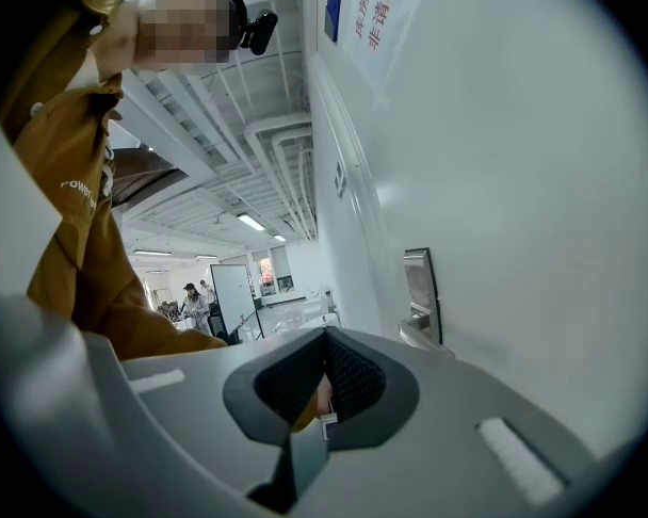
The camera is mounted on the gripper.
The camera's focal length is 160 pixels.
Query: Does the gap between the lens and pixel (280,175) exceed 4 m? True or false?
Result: false
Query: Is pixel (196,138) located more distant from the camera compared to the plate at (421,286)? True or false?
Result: true
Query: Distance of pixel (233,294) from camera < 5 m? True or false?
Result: true
